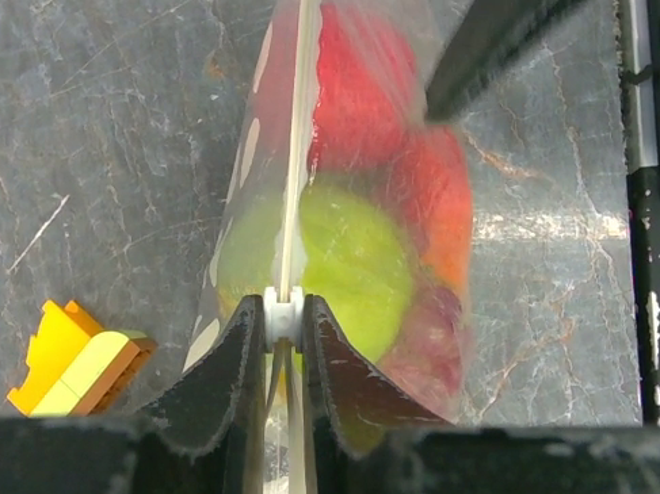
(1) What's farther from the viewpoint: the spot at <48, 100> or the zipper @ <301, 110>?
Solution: the spot at <48, 100>
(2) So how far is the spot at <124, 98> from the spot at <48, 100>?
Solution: 2.2 inches
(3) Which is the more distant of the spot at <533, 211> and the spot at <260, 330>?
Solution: the spot at <533, 211>
